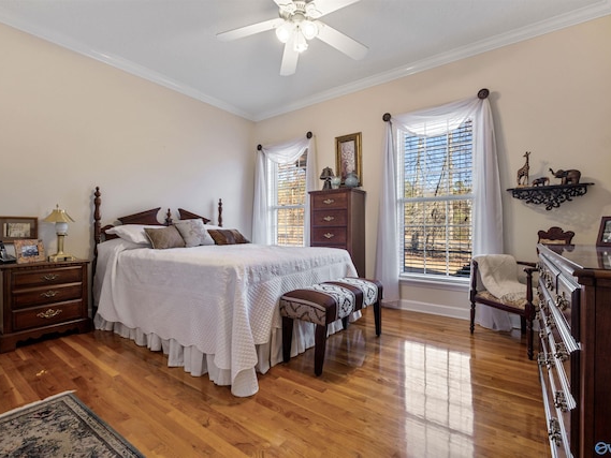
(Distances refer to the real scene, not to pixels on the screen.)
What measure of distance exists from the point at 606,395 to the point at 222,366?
1701mm

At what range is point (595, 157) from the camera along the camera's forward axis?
2.71 meters

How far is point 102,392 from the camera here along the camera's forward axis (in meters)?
1.79

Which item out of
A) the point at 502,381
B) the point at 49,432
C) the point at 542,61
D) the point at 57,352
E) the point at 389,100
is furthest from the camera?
the point at 389,100

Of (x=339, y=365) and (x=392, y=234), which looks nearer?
(x=339, y=365)

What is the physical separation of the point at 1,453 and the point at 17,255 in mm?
1867

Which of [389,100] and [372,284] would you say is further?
[389,100]

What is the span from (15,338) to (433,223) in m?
4.19

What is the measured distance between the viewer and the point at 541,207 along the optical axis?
295 cm

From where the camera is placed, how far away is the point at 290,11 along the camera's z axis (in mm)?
2331

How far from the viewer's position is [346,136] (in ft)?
13.6

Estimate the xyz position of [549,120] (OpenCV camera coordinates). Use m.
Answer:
(2.28, -1.02, 2.91)

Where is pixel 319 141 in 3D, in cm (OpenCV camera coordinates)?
(20, -130, 444)

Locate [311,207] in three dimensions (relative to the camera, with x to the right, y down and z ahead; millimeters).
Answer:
(76, -285, 3978)

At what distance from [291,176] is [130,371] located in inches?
138

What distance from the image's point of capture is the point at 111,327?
2911mm

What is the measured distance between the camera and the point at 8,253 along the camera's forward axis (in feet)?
8.69

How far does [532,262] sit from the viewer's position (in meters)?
2.94

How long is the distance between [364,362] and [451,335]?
108 cm

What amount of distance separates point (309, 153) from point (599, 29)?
10.2 feet

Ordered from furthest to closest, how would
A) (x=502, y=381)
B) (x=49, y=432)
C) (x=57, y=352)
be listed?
(x=57, y=352) > (x=502, y=381) > (x=49, y=432)

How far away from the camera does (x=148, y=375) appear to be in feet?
6.57
